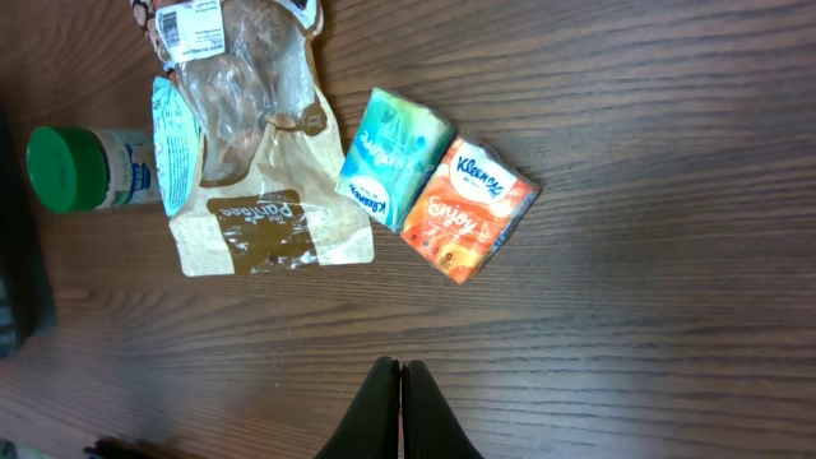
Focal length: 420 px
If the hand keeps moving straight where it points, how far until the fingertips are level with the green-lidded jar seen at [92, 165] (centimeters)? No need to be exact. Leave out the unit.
23
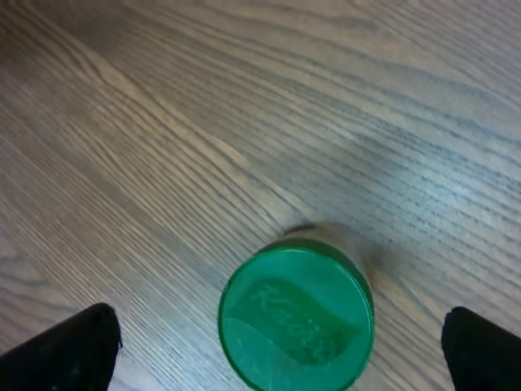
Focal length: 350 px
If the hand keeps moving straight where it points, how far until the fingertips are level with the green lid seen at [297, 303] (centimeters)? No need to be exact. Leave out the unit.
4
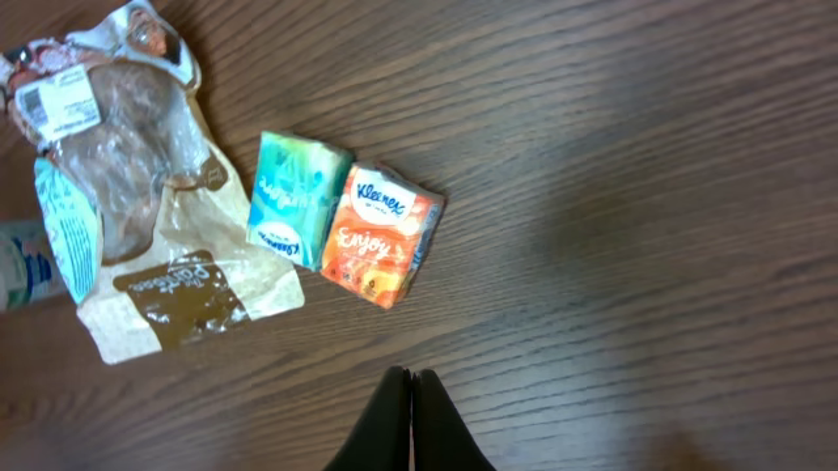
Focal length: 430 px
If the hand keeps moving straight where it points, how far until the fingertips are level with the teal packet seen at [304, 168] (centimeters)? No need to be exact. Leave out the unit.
17
